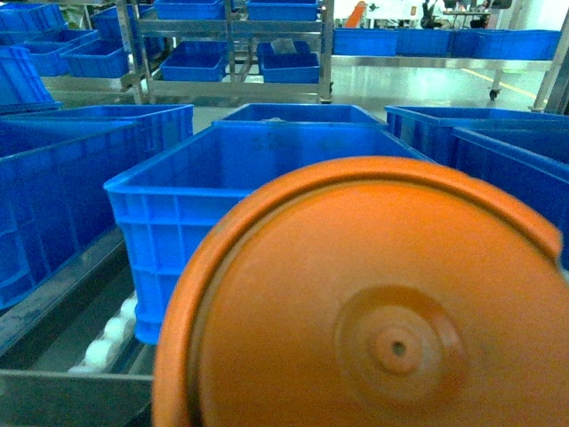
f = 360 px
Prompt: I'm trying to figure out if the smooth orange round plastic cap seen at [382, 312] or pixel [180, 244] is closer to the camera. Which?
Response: The smooth orange round plastic cap seen at [382, 312]

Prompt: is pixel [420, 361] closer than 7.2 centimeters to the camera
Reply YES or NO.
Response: NO

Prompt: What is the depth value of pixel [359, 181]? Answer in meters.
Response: 0.159 meters

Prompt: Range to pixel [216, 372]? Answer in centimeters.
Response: 11.7 centimeters

